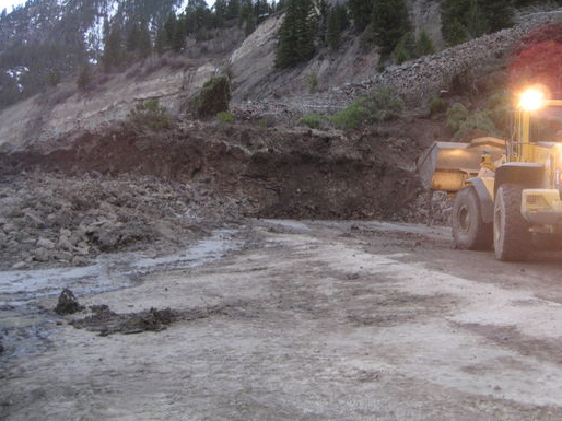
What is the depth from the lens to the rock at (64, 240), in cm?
1040.6
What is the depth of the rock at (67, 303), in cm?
659.4
